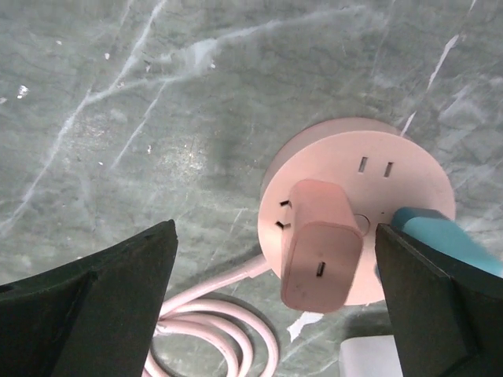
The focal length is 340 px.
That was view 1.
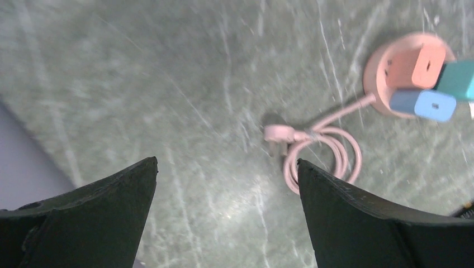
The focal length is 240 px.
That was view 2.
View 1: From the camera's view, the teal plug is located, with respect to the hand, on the right.
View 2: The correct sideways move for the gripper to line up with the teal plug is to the right.
